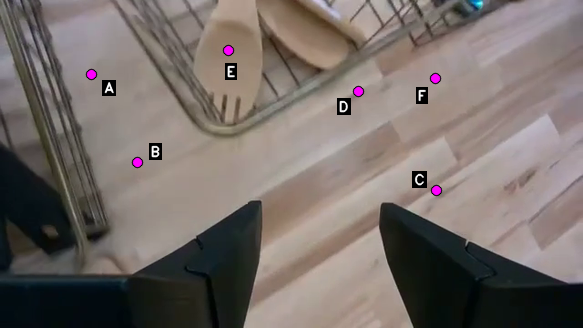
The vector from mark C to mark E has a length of 10.6 in.
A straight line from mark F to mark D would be 3.9 in long.
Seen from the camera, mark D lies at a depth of 12.6 in.
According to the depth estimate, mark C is 13.1 in from the camera.
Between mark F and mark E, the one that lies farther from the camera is mark F.
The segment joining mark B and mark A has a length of 3.5 in.
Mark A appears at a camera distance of 10.4 in.
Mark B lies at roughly 10.5 in from the camera.
